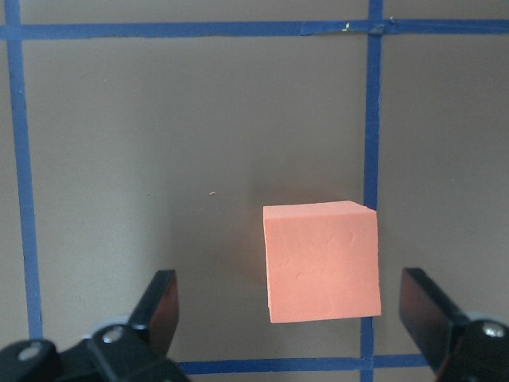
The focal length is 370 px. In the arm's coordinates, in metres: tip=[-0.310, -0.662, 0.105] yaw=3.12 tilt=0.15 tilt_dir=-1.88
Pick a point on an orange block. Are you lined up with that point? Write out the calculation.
Orange block: pixel (320, 244)
Spot straight below the gripper: (280, 255)
Gap right in the picture ≈ 0.023 m
Gap up in the picture ≈ 0.005 m
Picture right, in the arm's axes = (cos(yaw), sin(yaw)) = (cos(3.12), sin(3.12)) = (-1.000, 0.022)
Picture up, in the arm's axes = (-sin(yaw), cos(yaw)) = (-0.022, -1.000)
Move = gap right · picture right + gap up · picture up = 0.023 · (-1.000, 0.022) + 0.005 · (-0.022, -1.000) = (-0.023, -0.004) m
Goal = tip + move = (-0.310, -0.662) + (-0.023, -0.004) = (-0.333, -0.666) m
Distance to move = √((-0.023)² + (-0.004)²) = 0.023 m
Lined up (within 0.02 m)? 0.023 ≥ 0.02, so no
